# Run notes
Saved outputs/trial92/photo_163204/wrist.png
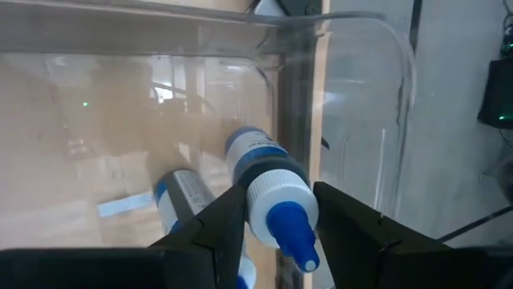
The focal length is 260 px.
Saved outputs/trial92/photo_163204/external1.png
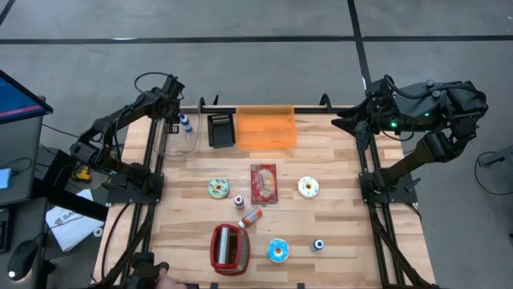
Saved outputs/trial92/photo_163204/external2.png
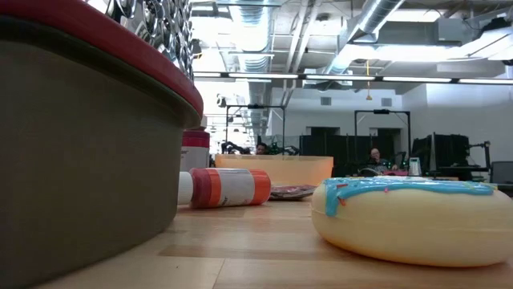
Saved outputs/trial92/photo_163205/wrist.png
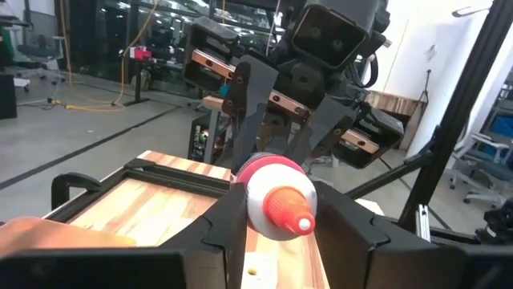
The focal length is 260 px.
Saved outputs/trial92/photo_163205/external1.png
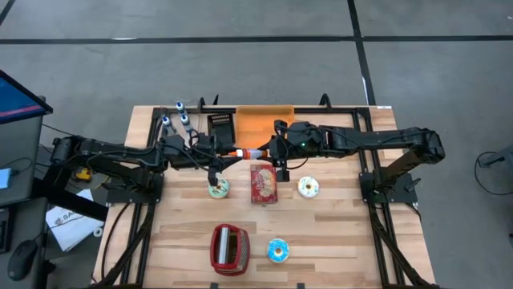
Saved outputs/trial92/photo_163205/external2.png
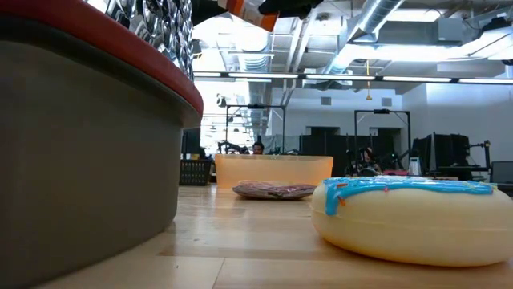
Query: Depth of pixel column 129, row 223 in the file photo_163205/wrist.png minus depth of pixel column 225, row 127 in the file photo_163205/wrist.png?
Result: -209.0 cm.
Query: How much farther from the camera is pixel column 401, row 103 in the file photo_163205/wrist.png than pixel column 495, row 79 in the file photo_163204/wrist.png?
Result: 252.3 cm.
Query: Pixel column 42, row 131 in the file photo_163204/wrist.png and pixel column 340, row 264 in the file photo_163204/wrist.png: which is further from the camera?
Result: Pixel column 42, row 131 in the file photo_163204/wrist.png.
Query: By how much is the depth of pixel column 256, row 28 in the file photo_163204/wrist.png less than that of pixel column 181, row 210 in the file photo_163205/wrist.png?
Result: 42.2 cm.
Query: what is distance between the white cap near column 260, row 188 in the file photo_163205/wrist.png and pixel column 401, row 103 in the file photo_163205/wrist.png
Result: 503.5 cm.
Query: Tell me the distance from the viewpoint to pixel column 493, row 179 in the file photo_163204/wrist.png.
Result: 235.7 cm.
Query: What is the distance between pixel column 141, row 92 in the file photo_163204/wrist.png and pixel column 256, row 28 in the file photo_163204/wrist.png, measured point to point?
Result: 8.4 cm.
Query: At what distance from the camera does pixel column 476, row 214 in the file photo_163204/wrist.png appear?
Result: 239.3 cm.
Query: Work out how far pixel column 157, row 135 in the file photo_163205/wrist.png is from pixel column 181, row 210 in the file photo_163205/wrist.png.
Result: 294.7 cm.
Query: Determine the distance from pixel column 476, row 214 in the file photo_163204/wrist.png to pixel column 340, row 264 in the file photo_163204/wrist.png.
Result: 312.2 cm.
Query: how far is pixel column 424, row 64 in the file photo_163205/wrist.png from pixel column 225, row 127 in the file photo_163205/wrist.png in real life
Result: 353.9 cm.
